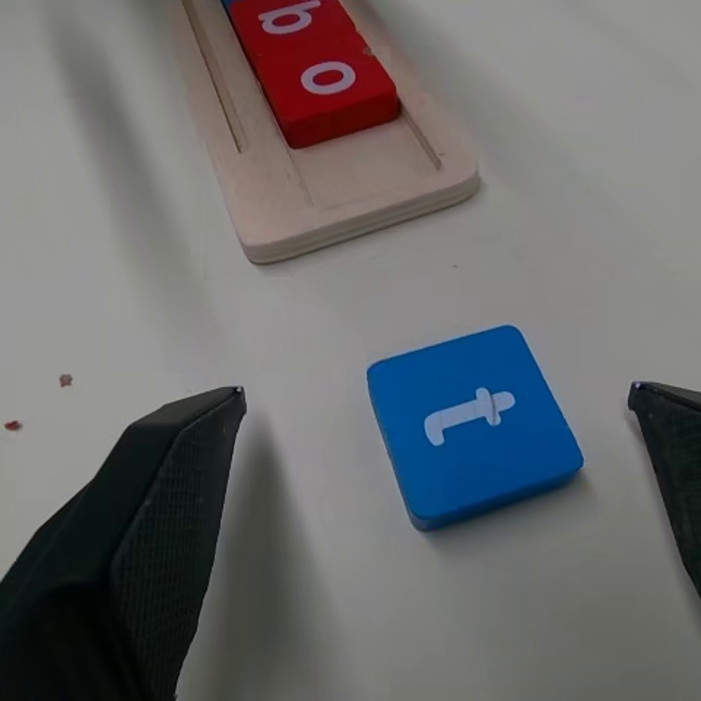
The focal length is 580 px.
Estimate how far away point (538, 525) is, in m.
0.106
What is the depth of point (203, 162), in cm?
16.6
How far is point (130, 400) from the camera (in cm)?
12.7
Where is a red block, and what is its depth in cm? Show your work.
Location: (329, 91)
Opposite edges: (271, 105), (384, 71)
Span in pixels = √((384 − 271)² + (105 − 71)²) = 118 px
Physical span ≈ 3.3 cm
Depth = focal length × physical span / span in pixels = 580 × 3.3 / 118 = 16.2 cm
